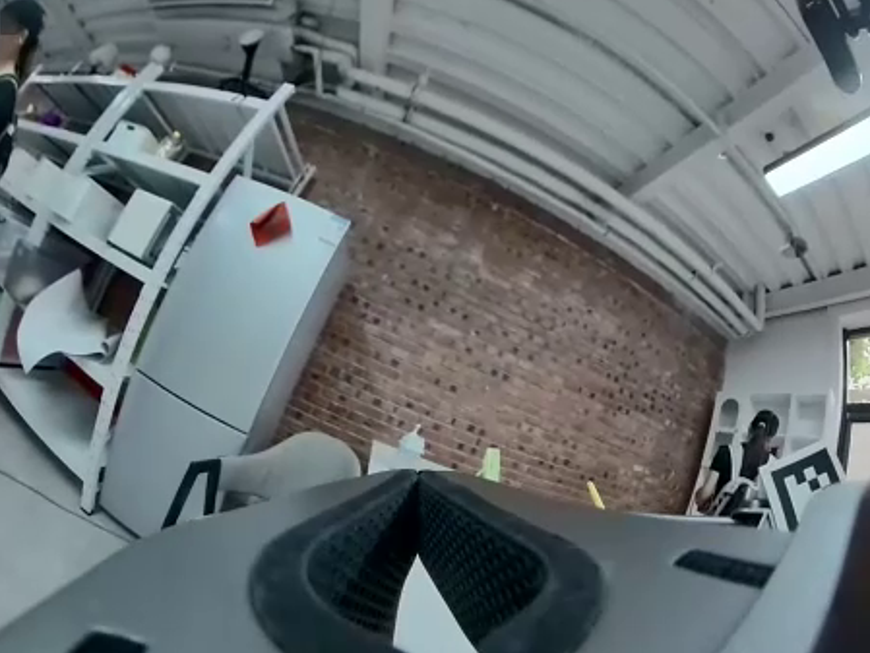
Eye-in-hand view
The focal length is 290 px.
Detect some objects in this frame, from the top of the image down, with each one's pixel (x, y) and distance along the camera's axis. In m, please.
1. red paper: [274, 223]; 0.989 m
2. white refrigerator: [237, 326]; 0.927 m
3. white bottle: [413, 442]; 1.058 m
4. beige chair: [305, 460]; 0.890 m
5. yellow object: [491, 469]; 0.959 m

